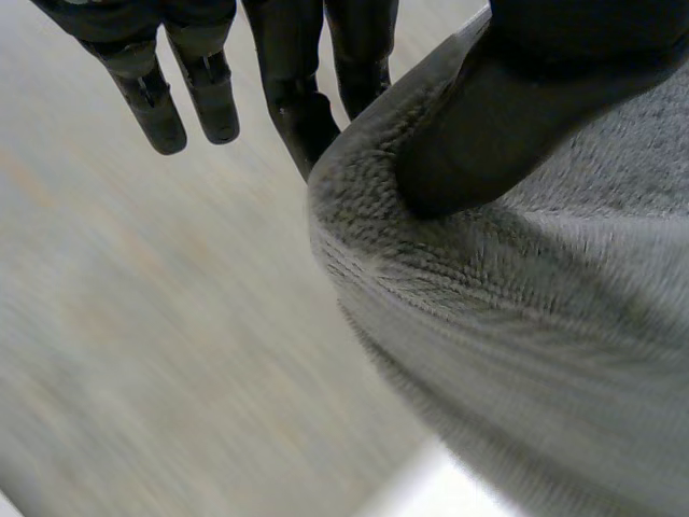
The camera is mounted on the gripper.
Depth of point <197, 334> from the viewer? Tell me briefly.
Looking through the camera, point <197, 334> is about 51.3 centimeters away.

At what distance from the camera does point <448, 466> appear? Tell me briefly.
Judging by eye, point <448, 466> is 53.2 centimeters from the camera.

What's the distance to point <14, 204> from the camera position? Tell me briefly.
The range from the camera to point <14, 204> is 48.4 centimeters.

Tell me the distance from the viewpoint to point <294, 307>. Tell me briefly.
The photo places point <294, 307> at a depth of 54.0 centimeters.

